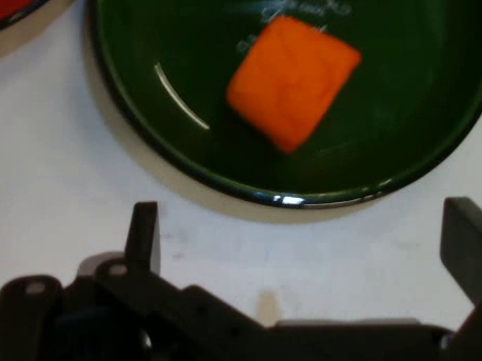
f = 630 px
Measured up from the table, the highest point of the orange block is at 6 centimeters.
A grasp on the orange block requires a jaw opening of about 5 centimeters.
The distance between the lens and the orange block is 31 centimeters.
